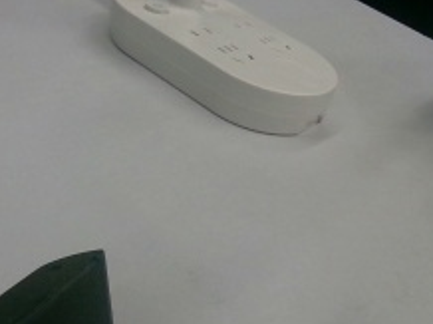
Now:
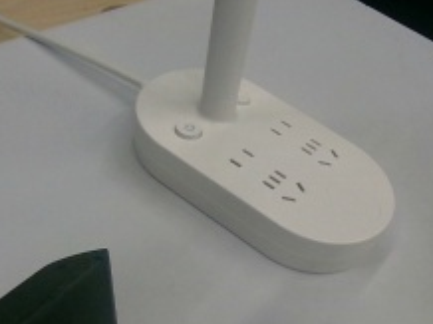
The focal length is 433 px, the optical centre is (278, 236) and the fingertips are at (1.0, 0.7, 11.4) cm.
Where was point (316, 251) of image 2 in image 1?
[263, 100]
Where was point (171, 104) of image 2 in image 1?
out of view
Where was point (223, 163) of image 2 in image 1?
[184, 32]
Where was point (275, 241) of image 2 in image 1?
[223, 93]
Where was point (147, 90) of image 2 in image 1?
out of view
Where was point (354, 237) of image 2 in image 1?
[299, 92]
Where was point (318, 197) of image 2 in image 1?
[268, 65]
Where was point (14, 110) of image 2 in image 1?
out of view
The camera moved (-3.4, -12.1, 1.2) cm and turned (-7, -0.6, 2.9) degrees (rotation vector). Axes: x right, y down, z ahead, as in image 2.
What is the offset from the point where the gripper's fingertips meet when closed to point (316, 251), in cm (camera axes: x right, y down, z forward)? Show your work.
In image 1: (263, 100)
Lens distortion: small
Corrected for the turn = (263, 100) rotated by (7, 0.6, -2.9) degrees = (258, 40)
Disparity in y = 40 - 251 = -211 px
Pixels from centre = 40 - 236 = -196 px
Depth = (focal length * move down - pixels from centre * move ahead) / disparity = (433 * (-12.1) - (-196) * 1.2) / (-211) = (-5239.3 - (-235.2)) / (-211) = -5004.1 / (-211) = 23.7 cm
Right of the camera = (x - centre x) * depth / focal length = (316 - 278) * 23.7 / 433 = 2.1 cm
Down from the camera = (y - centre y) * depth / focal length = (251 - 236) * 23.7 / 433 = 0.8 cm
Offset = (right, down, depth) - fingertips = (2.1, 0.8, 23.7) - (1.0, 0.7, 11.4) = (1.1, 0.1, 12.3) cm
Between the fingers? no
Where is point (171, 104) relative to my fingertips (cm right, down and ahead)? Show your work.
In image 1: out of view, so can't triangulate
Depth ≈ 27.1 cm
Right of the camera = (x - centre x) * depth / focal length = (171 - 278) * 27.1 / 433 = -6.7 cm
Down from the camera = (y - centre y) * depth / focal length = (104 - 236) * 27.1 / 433 = -8.3 cm
Offset = (right, down, depth) - fingertips = (-6.7, -8.3, 27.1) - (1.0, 0.7, 11.4) = (-7.7, -9.0, 15.7) cm
Between the fingers? no
